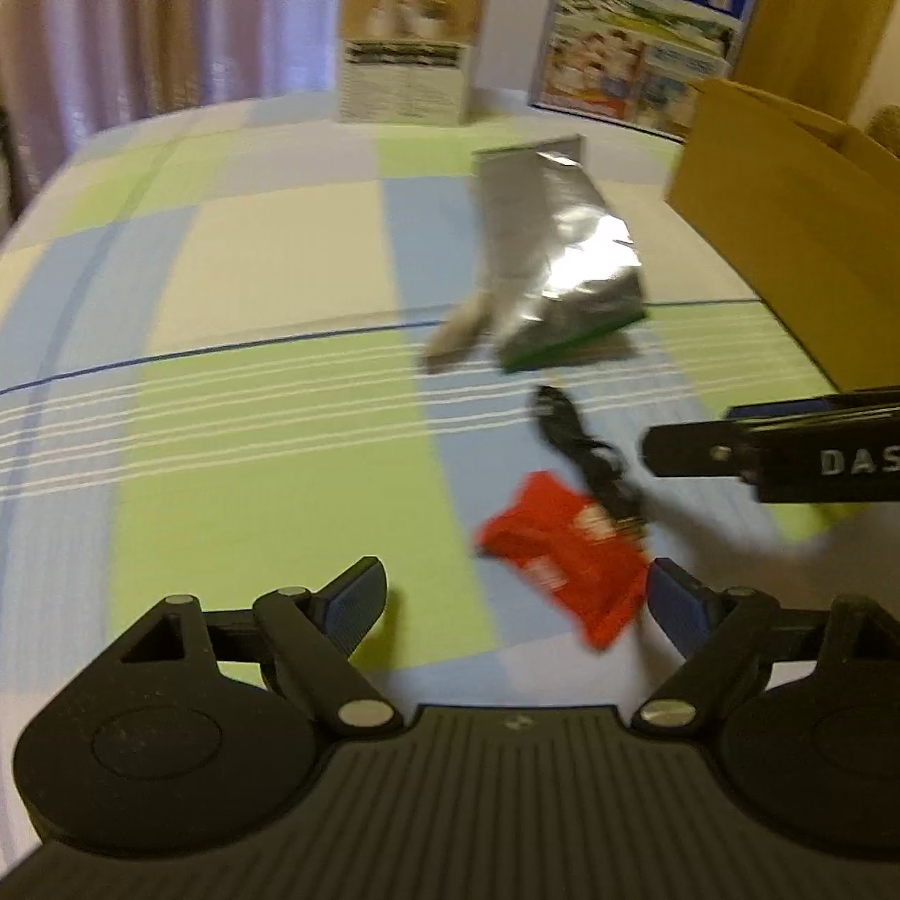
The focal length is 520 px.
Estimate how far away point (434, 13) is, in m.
0.341
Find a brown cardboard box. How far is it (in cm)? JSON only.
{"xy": [852, 229], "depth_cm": 25.0}
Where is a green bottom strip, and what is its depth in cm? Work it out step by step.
Location: (567, 346)
Edges: (505, 371), (633, 323)
Span in pixels = √((633 - 505)² + (371 - 323)²) = 137 px
Real span ≈ 7.0 cm
Depth = focal length · real span / span in pixels = 520 · 7.0 / 137 = 26.6 cm
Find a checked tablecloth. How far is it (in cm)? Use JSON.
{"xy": [217, 347], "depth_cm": 23.3}
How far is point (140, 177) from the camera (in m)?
0.326
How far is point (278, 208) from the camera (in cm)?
31.4
